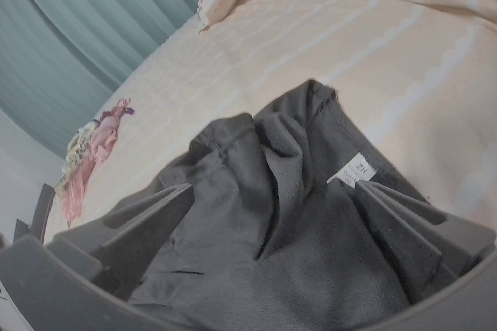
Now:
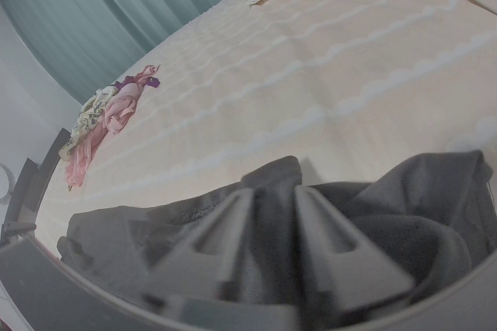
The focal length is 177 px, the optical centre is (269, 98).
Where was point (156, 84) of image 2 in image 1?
[131, 112]
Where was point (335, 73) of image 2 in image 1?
[251, 67]
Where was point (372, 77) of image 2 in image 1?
[271, 63]
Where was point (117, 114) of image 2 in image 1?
[102, 143]
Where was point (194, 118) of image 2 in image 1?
[167, 121]
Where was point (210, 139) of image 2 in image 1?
[179, 129]
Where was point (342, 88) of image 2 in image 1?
[253, 74]
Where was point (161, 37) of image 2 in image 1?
[125, 73]
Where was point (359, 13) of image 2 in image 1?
[272, 23]
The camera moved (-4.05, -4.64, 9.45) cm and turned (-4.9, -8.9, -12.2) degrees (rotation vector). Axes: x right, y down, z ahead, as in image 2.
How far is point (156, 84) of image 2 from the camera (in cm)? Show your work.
Same point in image 1: (131, 112)
Lens distortion: too large to triangulate
Depth by eye ≈ 43.6 cm
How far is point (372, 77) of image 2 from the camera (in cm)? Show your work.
Same point in image 1: (271, 63)
Lens distortion: too large to triangulate
Depth by eye ≈ 14.9 cm
